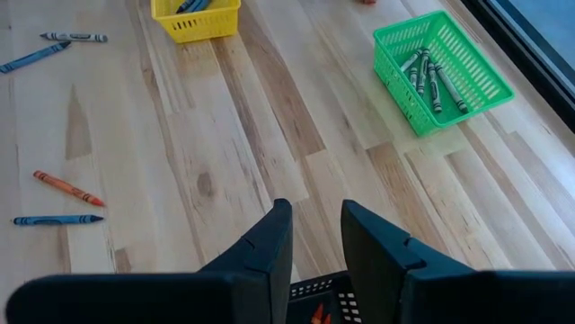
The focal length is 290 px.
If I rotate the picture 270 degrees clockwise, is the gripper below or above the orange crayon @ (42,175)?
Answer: Above.
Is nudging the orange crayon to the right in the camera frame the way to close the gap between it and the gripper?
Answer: Yes.
